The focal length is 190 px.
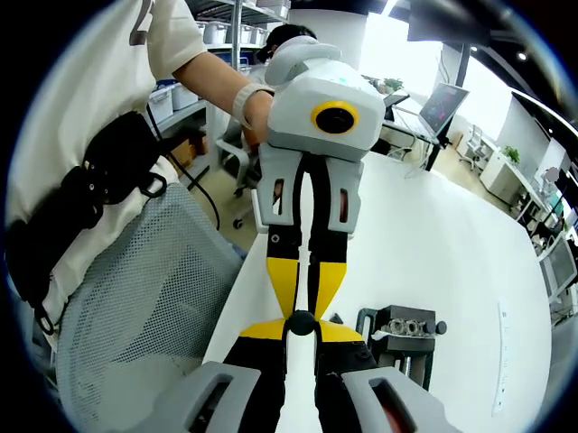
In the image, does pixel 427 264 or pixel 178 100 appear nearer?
pixel 427 264

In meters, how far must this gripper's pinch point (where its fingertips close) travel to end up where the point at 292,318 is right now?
0.011

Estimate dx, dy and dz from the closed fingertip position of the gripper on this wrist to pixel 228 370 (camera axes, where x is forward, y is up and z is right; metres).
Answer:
(-0.074, 0.010, -0.029)

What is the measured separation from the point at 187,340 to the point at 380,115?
325 millimetres

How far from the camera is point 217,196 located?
55.49 inches

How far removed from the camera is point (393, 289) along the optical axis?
26.9 cm

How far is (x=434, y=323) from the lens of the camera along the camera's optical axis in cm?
17.5

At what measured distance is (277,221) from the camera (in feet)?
0.416

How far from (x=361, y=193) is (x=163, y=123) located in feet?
4.082

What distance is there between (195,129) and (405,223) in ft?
5.776

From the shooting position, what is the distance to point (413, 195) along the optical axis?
0.438 metres

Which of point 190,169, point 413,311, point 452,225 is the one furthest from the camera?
point 190,169

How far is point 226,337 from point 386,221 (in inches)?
14.06

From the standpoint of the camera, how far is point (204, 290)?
0.243m

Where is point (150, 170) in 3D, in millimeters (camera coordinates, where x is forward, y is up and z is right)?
(165, 68, -171)

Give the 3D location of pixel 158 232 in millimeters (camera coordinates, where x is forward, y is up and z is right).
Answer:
(176, -4, -159)

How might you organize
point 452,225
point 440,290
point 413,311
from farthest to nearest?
point 452,225 → point 440,290 → point 413,311

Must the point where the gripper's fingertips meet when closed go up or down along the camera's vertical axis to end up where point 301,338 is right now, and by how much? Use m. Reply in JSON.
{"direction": "down", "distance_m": 0.082}

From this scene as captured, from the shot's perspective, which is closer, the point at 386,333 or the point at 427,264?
the point at 386,333

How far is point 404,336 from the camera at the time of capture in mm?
180

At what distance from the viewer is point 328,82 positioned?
7.7cm

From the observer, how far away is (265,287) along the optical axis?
26.3 centimetres

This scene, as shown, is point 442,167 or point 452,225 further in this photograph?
point 442,167

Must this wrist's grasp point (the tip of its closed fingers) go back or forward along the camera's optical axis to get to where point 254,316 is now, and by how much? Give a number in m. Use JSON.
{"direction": "forward", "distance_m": 0.108}

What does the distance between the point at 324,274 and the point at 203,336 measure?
23.0 centimetres

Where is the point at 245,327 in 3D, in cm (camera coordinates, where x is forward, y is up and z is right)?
(22.3, -13.1, -6.9)

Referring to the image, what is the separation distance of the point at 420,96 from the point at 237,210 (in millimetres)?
4077
